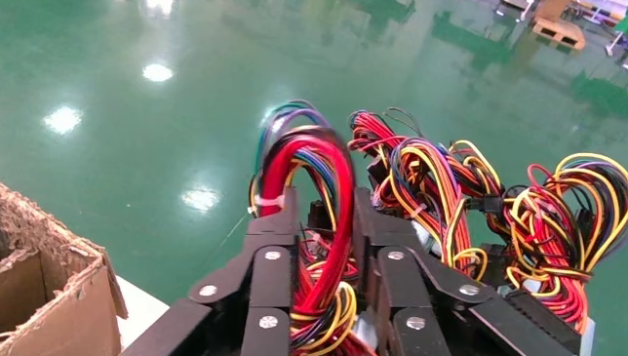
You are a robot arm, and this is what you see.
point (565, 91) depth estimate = 3.40 m.
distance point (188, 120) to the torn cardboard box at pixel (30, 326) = 1.76 m.
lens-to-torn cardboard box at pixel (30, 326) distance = 0.26 m.
